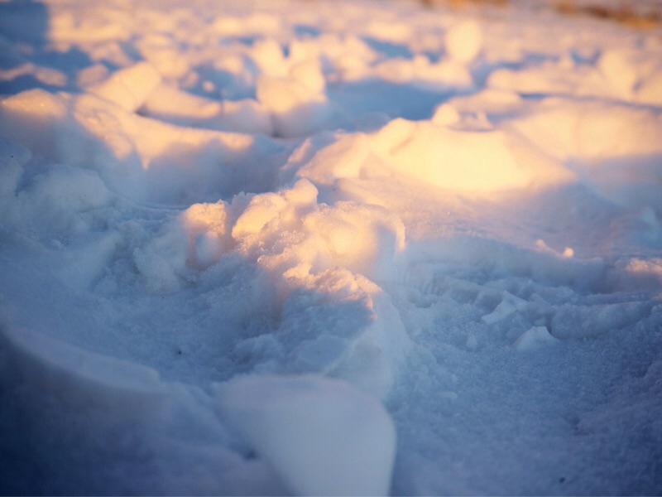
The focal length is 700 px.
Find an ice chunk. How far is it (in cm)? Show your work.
Pixel: (534, 339)
Edges: (515, 345), (553, 336)
Size in the image = √((553 - 515)² + (345 - 336)²) = 39 px
Real size ≈ 3.4 cm
Depth = focal length · real size / size in the image = 700 · 3.4 / 39 = 61.0 cm
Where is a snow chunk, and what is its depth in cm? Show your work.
Pixel: (293, 105)
Edges: (256, 82), (323, 124)
Size in the image = √((323 - 256)² + (124 - 82)²) = 79 px
Real size ≈ 10.5 cm
Depth = focal length · real size / size in the image = 700 · 10.5 / 79 = 93.0 cm
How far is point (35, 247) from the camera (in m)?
0.590
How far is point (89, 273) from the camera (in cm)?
60.3
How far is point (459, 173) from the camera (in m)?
0.805
